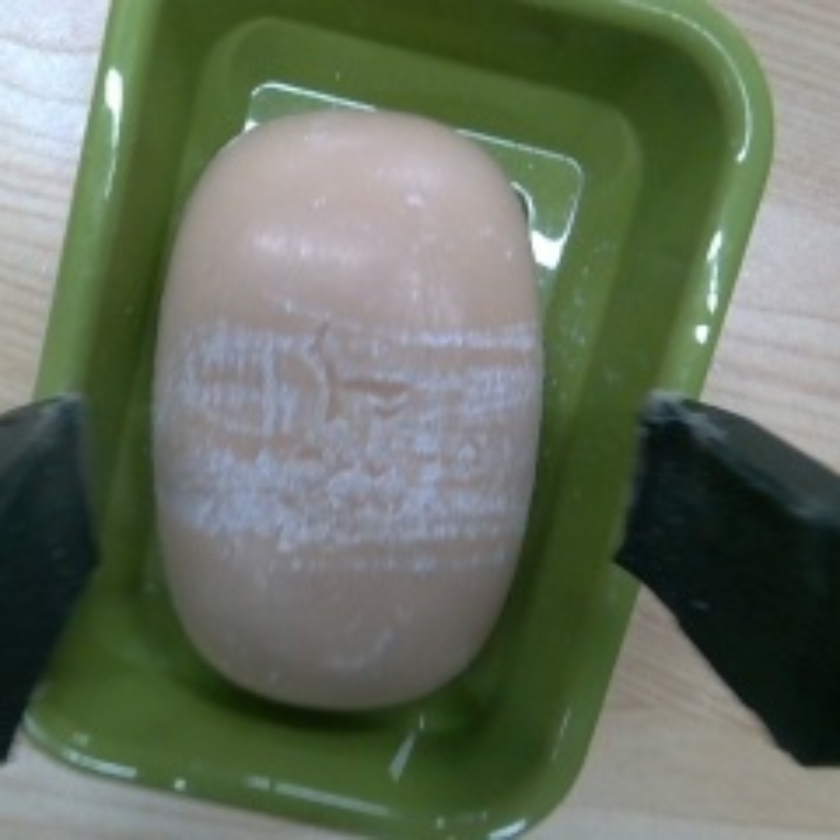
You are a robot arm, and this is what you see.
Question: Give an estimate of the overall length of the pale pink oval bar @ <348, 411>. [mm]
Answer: About 67mm.

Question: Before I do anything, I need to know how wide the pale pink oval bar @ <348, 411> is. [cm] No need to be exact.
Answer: roughly 4cm

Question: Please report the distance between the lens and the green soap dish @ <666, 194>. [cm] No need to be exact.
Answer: 11cm or so.

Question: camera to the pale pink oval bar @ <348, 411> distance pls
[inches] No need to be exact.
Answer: Estimated at 3in.

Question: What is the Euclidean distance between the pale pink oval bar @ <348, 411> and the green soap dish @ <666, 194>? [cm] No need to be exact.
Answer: It's about 7cm.

